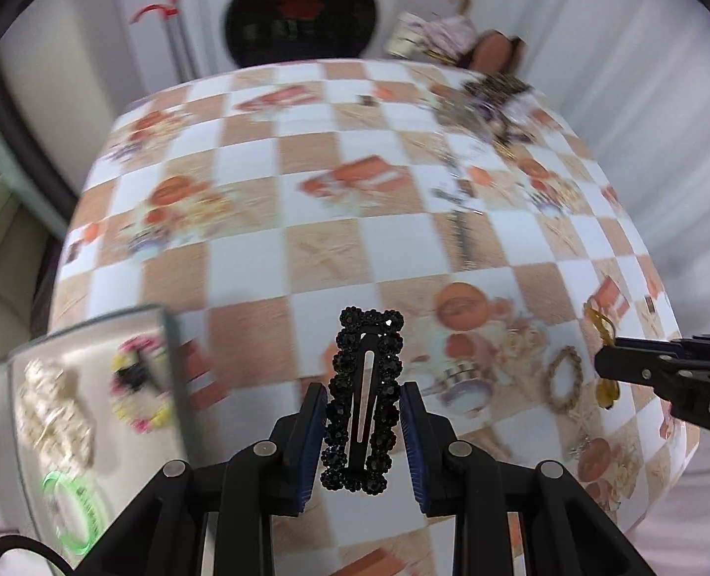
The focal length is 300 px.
the point at (587,292) camera range	26.0 cm.
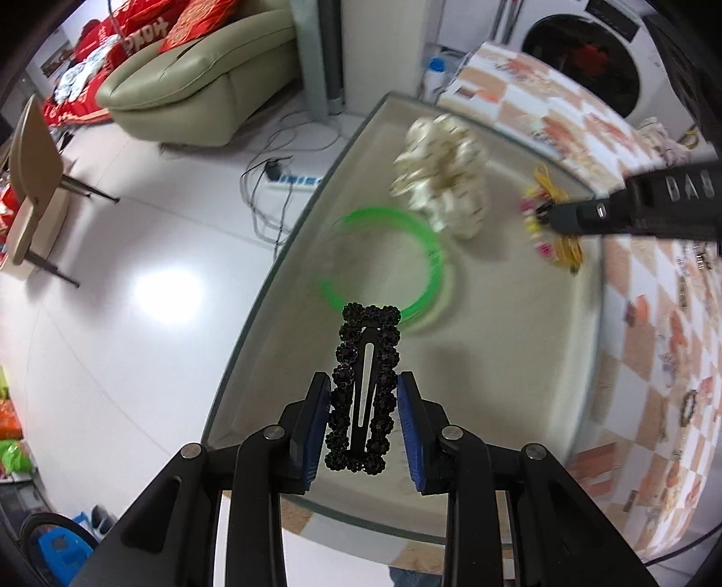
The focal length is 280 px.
the point at (429,227) camera range	17.3 cm.
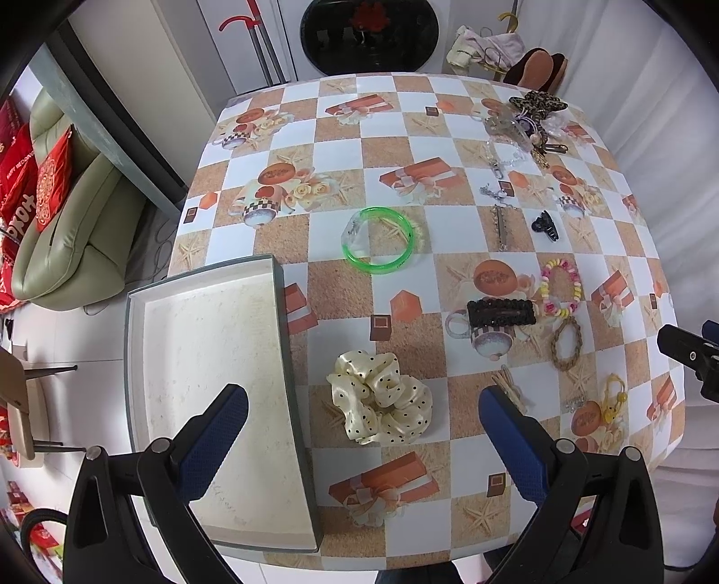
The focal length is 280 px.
the point at (580,373) camera range	23.8 cm.
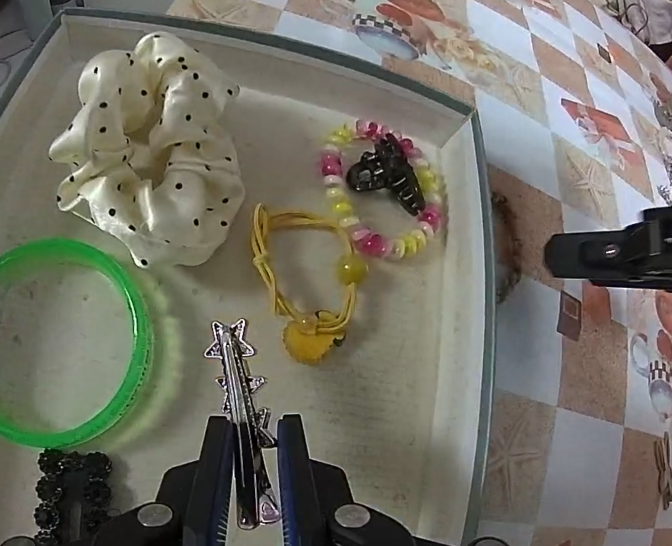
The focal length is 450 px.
the point at (567,183) camera range	27.2 cm.
